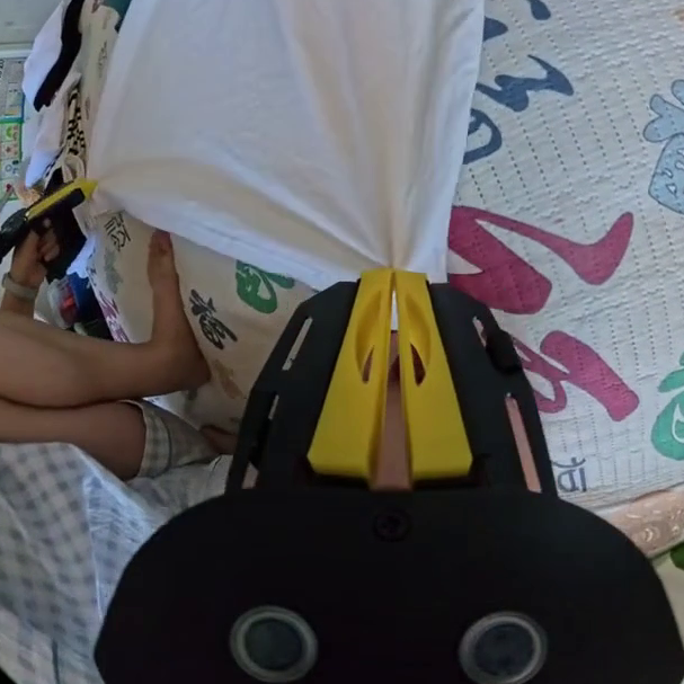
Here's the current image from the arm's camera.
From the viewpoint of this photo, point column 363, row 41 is 5.1 inches away.
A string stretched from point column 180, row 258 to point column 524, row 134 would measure 13.2 inches.
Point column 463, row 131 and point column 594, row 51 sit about 3.4 inches from each other.
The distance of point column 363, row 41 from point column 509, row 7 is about 3.5 inches.
